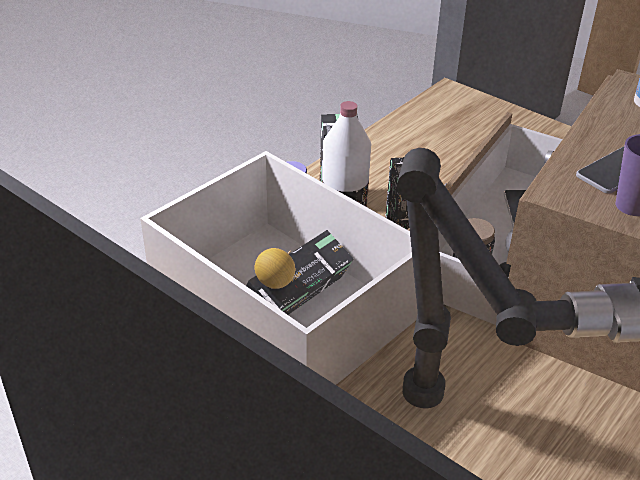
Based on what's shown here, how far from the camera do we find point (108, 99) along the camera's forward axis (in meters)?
3.421

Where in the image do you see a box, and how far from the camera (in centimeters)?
(309, 273), 151.4 centimeters

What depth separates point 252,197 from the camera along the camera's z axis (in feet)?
5.469

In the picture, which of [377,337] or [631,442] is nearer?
[631,442]

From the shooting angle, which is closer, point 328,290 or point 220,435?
point 220,435

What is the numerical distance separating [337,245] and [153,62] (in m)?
2.364

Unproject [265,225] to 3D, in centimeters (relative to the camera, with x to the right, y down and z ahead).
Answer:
(-11.1, -2.9, 173.7)

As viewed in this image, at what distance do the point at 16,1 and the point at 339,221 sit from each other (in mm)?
3174

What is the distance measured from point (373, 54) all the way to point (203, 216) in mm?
2363

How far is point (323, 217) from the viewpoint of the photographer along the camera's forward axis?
5.250 ft

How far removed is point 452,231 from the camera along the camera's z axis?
112.2 centimetres

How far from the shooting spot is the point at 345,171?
5.071ft

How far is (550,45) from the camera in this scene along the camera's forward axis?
300.7 cm

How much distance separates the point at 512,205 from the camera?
5.838 ft

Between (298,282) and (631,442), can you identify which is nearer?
(631,442)

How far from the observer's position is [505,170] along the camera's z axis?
1894 millimetres

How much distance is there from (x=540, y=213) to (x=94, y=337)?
2.266ft

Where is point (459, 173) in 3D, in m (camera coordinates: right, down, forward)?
(0.270, -0.129, 1.652)
